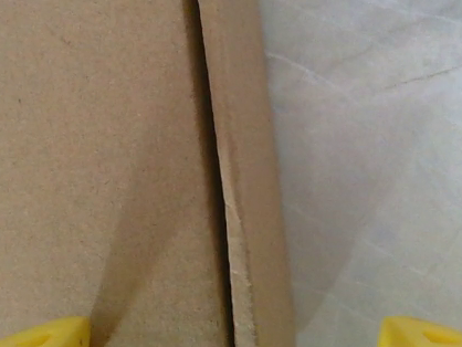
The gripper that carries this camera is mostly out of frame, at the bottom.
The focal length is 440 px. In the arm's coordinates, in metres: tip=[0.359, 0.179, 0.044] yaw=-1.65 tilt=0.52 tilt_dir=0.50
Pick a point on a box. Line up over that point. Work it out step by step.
Box: pixel (79, 149)
Going straight down, the gripper lands at: (237, 339)
Error right in the image ≈ -0.032 m
Error up in the image ≈ 0.042 m
Image right, in the arm's axes = (cos(yaw), sin(yaw)) = (cos(-1.65), sin(-1.65)) = (-0.079, -0.997)
Image up, in the arm's axes = (-sin(yaw), cos(yaw)) = (0.997, -0.079)
Move = error right × image right + error up × image up = -0.032 × (-0.079, -0.997) + 0.042 × (0.997, -0.079) = (0.044, 0.029) m
New position = tip + move = (0.359, 0.179) + (0.044, 0.029) = (0.403, 0.208) m
Distance to move = √(0.044² + 0.029²) = 0.053 m
Lined up already (within 0.02 m)? 0.053 ≥ 0.02, so no
